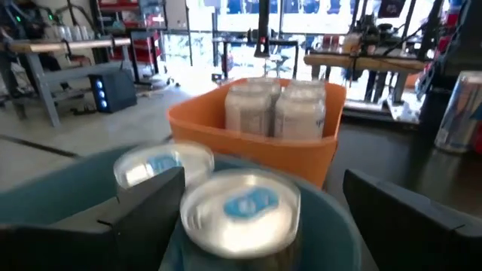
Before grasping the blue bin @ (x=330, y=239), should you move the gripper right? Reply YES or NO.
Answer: YES.
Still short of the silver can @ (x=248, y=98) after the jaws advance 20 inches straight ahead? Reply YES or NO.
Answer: NO.
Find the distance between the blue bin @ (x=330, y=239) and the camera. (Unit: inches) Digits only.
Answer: 5.0
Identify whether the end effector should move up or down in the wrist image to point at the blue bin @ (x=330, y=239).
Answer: down
